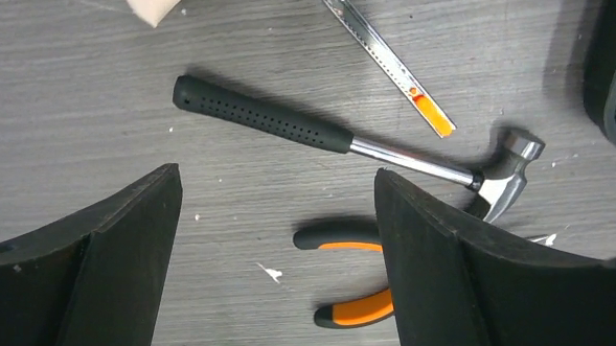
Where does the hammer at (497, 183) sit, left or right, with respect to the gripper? Right.
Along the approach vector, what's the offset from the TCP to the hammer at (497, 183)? 4.6 cm.
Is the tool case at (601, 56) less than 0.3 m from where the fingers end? Yes.
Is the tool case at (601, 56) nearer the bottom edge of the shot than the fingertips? No.
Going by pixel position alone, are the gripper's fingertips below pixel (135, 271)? No.
